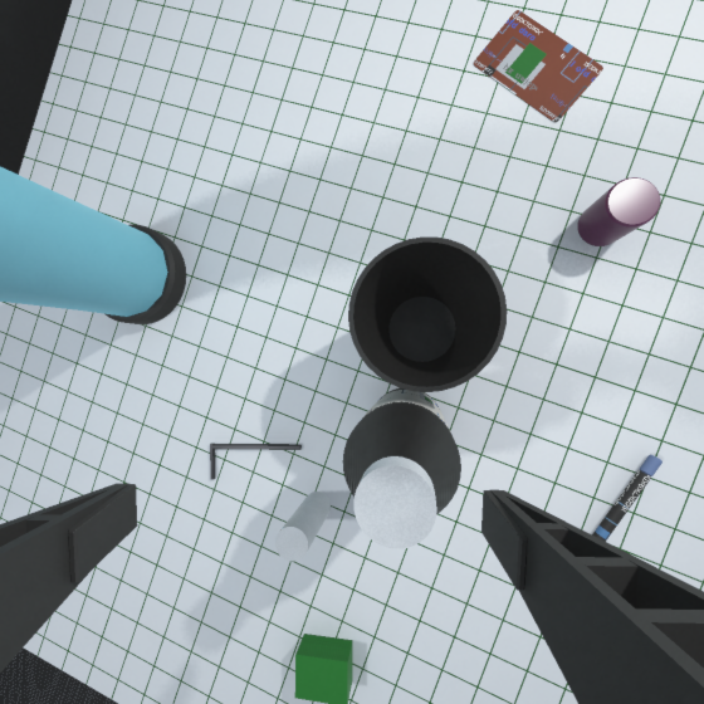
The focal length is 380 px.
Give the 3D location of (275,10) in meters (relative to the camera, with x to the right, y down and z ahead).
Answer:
(-0.069, -0.309, 0.342)

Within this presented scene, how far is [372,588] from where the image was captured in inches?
12.52

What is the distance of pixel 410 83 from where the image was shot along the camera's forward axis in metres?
0.320

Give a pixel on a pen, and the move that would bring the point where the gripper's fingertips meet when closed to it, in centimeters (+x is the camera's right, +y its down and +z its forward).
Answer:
(627, 497), offset (21.6, 6.8, 18.3)

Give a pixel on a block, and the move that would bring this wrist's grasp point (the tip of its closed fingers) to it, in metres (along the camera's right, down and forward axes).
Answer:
(323, 669), offset (-0.012, 0.213, 0.203)

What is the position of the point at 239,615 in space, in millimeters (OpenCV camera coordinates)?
(-101, 236, 337)

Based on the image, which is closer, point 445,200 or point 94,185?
point 445,200

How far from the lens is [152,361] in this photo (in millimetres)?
356

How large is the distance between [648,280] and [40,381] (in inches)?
21.66

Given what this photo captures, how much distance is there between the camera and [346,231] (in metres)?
0.327

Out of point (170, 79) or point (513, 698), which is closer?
point (513, 698)

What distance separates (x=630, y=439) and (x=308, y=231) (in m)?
0.308

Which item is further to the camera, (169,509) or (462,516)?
(169,509)

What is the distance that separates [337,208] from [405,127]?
0.287 ft

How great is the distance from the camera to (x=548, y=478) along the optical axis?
29.7 cm

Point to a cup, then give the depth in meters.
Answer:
(428, 314), 0.310 meters

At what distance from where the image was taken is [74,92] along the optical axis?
37.6 centimetres

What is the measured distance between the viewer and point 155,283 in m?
0.322

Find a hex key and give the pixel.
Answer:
[247,448]

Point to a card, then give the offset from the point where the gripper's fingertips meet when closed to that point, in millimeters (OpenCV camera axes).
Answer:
[537, 66], offset (160, -270, 206)

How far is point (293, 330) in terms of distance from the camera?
0.334 metres

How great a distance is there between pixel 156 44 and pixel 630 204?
17.12 inches

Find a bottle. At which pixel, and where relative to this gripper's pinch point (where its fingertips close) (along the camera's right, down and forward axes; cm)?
[399,482], offset (2.8, 0.7, 4.0)
